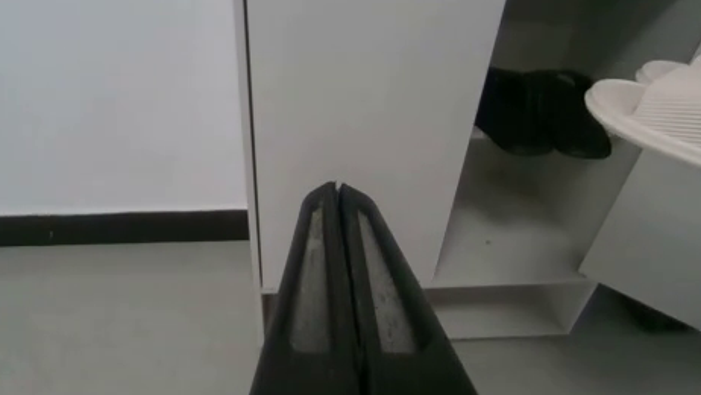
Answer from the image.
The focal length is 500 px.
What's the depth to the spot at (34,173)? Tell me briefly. Somewhere near 812 millimetres.
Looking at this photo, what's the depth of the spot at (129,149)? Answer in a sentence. The spot at (129,149) sits about 814 millimetres away.
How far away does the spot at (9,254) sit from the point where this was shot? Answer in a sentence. It's roughly 868 millimetres from the lens.
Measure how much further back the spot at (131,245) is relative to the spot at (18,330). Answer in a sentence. The spot at (131,245) sits 159 millimetres further back.
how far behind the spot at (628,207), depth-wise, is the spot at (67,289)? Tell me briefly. Around 149 millimetres deeper.
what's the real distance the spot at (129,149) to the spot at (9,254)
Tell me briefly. 331 millimetres or so.
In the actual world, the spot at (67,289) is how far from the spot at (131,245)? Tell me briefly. Approximately 139 millimetres.
